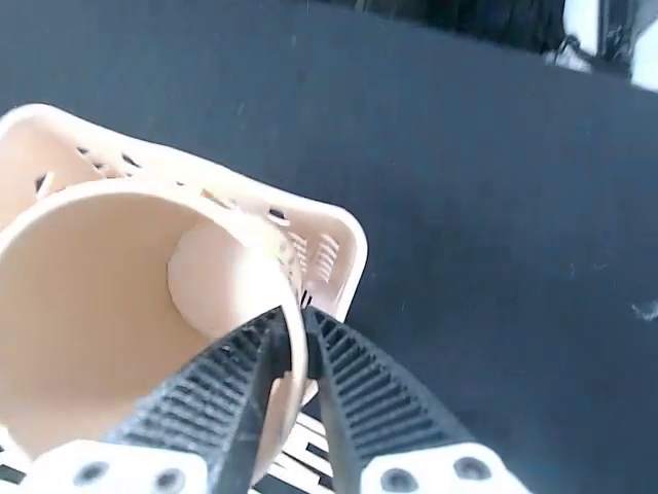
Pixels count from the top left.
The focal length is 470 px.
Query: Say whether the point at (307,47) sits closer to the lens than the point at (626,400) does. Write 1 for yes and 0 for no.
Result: 0
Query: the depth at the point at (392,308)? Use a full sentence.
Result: Measured from the camera, the point at (392,308) is 12.4 in away.
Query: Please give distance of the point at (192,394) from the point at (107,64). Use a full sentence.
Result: The point at (107,64) lies at a distance from the point at (192,394) of about 13.0 in.
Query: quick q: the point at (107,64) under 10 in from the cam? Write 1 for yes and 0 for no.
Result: 0
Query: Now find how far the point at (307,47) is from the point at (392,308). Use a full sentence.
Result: The actual distance between the point at (392,308) and the point at (307,47) is close to 8.0 in.
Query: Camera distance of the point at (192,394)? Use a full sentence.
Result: From where the picture was taken, the point at (192,394) is about 3.7 in away.
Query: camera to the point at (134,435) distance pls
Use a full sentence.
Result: Looking through the camera, the point at (134,435) is about 3.3 in away.
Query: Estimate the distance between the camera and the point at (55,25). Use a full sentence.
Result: The camera sees the point at (55,25) at a depth of 14.0 in.
